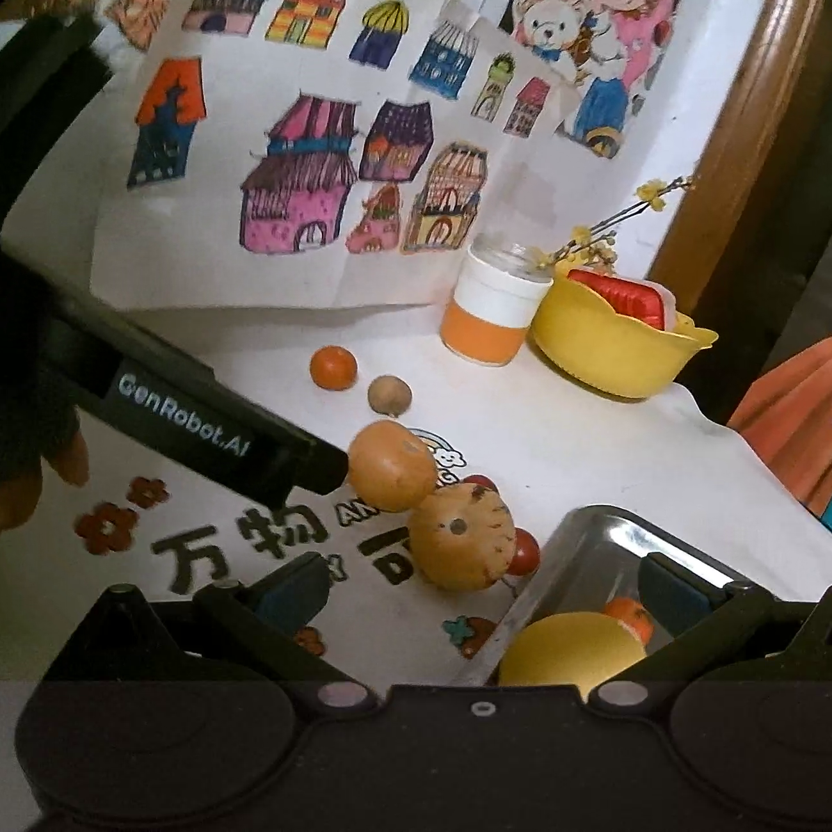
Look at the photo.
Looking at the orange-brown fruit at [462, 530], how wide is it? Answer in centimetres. 4.7 centimetres
